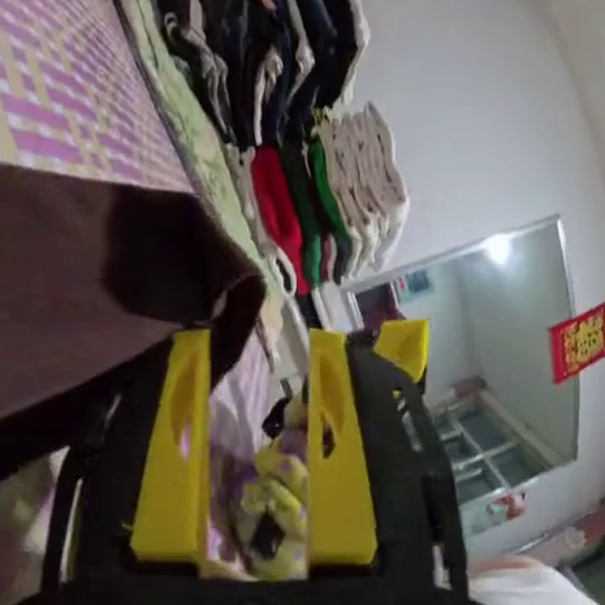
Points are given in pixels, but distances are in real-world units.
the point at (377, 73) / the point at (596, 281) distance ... 1.9 m.
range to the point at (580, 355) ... 1.8 m.
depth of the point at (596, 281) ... 2.0 m.
